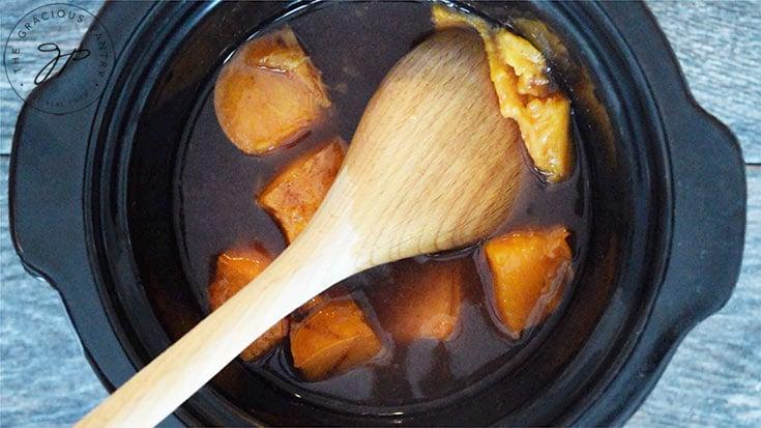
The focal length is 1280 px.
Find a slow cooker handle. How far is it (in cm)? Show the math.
Position in the image: (50, 193)
Endpoints: (44, 85), (52, 284)
Span in pixels = sqrt((52 - 44)^2 + (284 - 85)^2) = 199 px
Actual span ≈ 7.2 cm
Distance from the camera = focal length * actual span / span in pixels = 1280 * 7.2 / 199 = 46.3 cm
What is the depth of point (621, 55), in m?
0.47
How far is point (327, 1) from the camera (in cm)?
54.0
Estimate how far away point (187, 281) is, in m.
0.54
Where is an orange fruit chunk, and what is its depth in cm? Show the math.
Position in the image: (269, 93)
Endpoints: (241, 149), (295, 35)
Span in pixels = sqrt((295 - 241)^2 + (149 - 35)^2) = 126 px
Actual span ≈ 5.2 cm
Distance from the camera = focal length * actual span / span in pixels = 1280 * 5.2 / 126 = 52.8 cm
